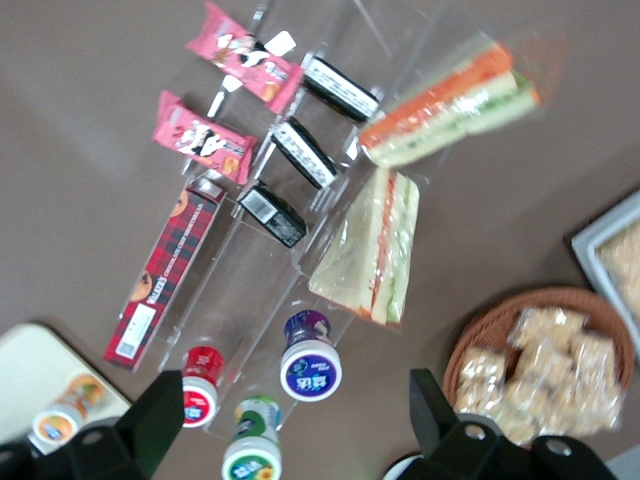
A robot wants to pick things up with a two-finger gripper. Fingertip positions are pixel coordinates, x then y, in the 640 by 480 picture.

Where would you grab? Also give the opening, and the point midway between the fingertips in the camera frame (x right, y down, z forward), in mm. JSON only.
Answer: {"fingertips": [[61, 388], [81, 427]], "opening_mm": 68, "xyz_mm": [-355, 236, 535]}

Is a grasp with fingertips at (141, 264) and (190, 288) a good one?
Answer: Yes

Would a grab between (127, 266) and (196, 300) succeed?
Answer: Yes

